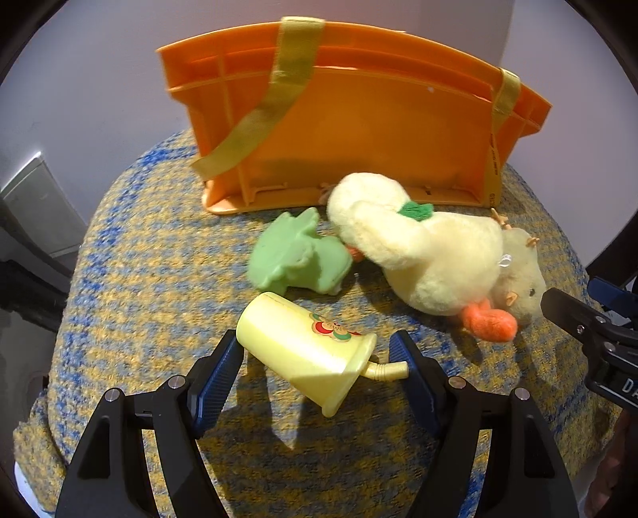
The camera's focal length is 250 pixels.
woven cloth position in the image: (x=140, y=278)
point (x=301, y=163) range from camera: 167 millimeters
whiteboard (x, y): Not in view
yellow cup in frame: Yes
